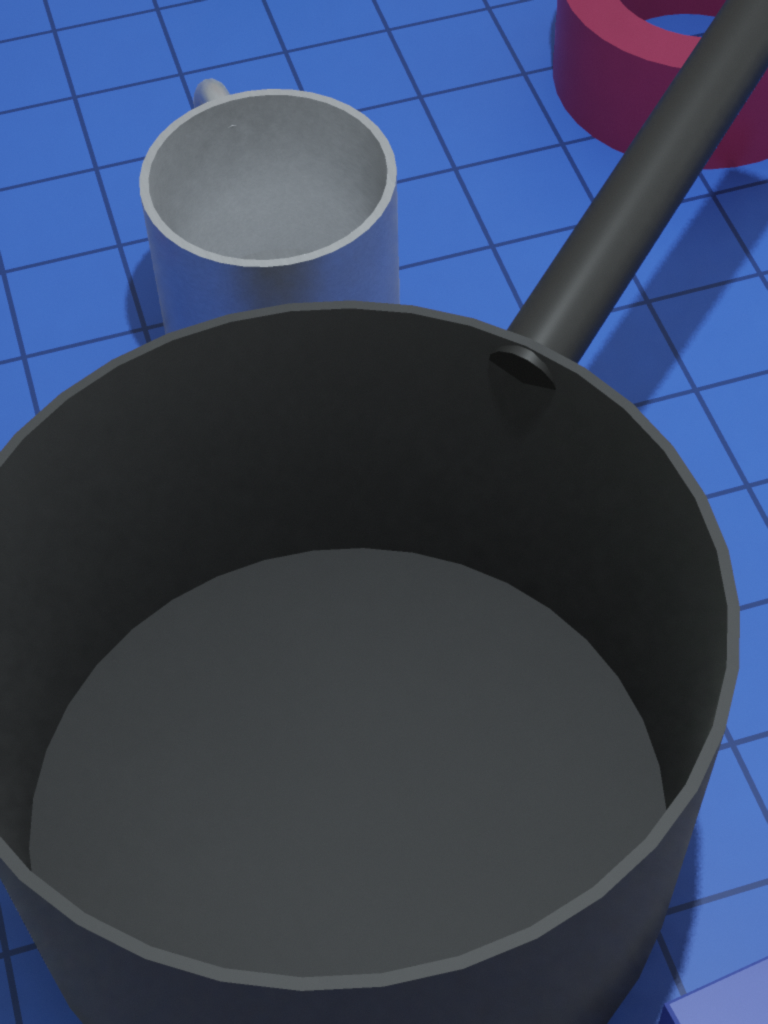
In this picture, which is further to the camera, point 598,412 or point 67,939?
point 598,412

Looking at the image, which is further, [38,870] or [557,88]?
[557,88]

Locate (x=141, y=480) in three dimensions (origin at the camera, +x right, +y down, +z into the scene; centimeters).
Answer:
(-7.1, -0.9, 52.1)

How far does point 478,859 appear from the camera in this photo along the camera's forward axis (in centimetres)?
51.4

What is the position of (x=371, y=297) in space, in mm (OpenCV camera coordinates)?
(-4, -71, 590)

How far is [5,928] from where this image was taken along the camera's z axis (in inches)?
20.03

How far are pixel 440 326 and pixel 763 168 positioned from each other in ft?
0.822

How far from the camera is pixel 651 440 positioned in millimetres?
464

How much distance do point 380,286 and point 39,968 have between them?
243mm

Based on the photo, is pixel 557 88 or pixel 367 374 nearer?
pixel 367 374

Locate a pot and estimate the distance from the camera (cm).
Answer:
(370,646), 55.8 cm

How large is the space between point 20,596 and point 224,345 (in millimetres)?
90

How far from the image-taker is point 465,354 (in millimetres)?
498

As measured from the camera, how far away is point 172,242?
564 mm

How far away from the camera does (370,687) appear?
0.549m

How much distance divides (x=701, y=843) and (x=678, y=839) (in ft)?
0.351

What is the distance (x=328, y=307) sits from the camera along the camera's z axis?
494 mm

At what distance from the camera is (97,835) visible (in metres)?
0.521
